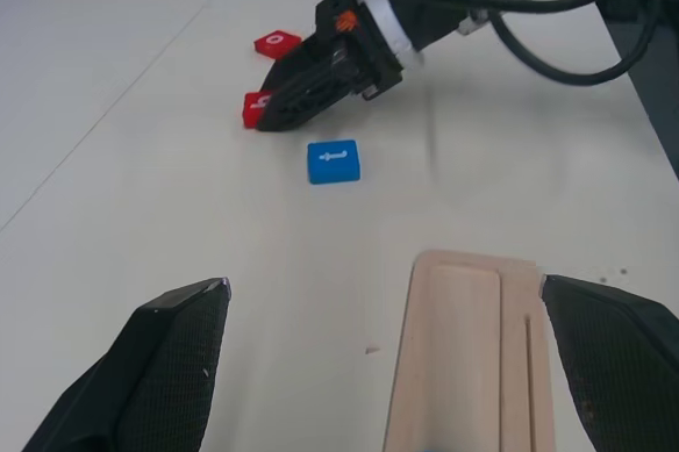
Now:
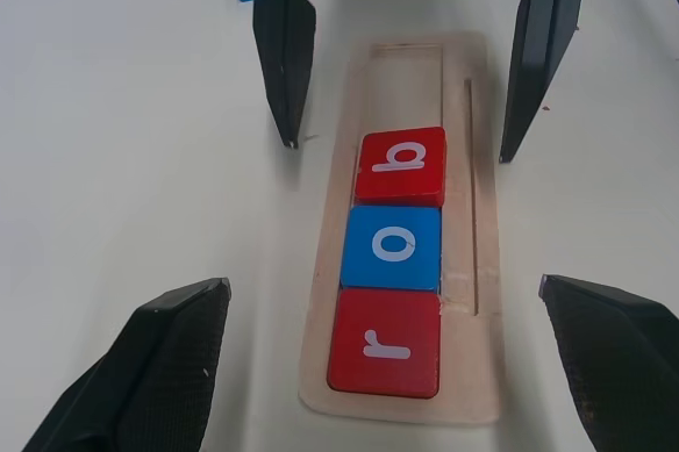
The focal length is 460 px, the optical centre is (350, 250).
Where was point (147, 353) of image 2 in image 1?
on the gripper
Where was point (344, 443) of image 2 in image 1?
out of view
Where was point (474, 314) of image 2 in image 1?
out of view
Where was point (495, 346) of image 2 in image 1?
out of view
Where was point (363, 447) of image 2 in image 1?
out of view
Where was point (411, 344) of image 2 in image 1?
out of view
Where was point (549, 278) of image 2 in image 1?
on the gripper
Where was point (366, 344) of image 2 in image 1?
out of view
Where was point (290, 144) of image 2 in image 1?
hidden
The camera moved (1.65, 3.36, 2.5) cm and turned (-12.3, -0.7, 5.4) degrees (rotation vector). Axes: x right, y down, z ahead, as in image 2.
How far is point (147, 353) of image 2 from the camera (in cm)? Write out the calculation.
Same point in image 1: it moves with the camera, so can't triangulate
Depth by eye ≈ 6.7 cm
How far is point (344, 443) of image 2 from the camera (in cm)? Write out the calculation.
Same point in image 1: out of view, so can't triangulate
Depth by eye ≈ 11.8 cm
